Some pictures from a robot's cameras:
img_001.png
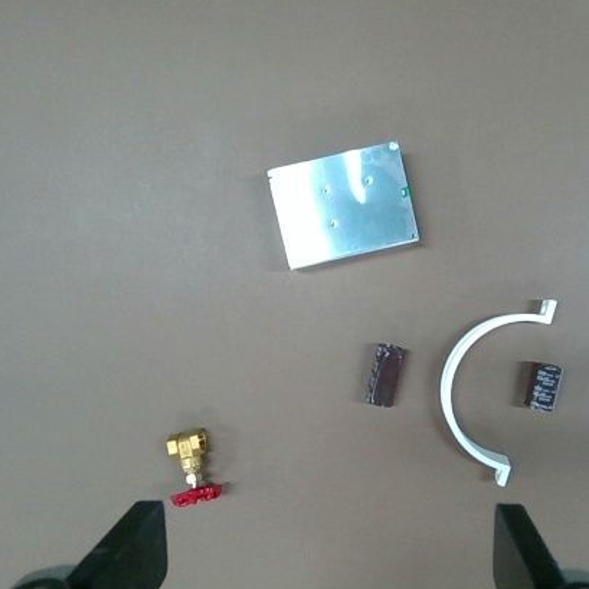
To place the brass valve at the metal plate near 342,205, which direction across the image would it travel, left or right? Right
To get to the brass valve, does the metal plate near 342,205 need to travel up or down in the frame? Down
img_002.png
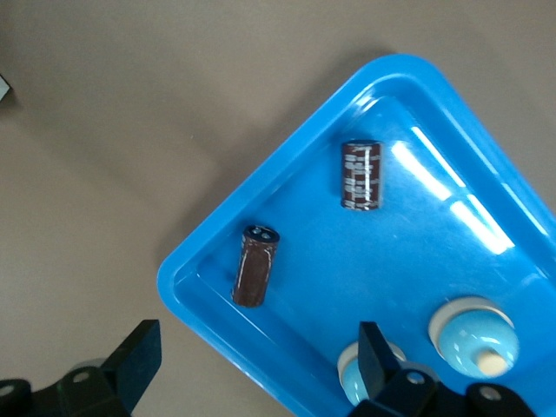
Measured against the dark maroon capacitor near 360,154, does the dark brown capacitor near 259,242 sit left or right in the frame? Left
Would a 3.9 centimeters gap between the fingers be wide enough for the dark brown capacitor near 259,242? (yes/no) Yes
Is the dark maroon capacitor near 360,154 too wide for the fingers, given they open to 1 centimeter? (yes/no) Yes
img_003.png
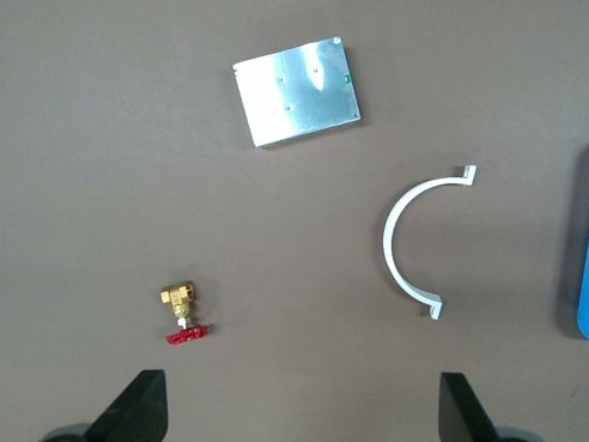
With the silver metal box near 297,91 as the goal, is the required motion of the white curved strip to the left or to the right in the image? Left
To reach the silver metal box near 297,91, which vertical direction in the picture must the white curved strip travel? Up
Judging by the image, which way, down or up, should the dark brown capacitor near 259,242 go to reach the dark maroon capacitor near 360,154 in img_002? Up
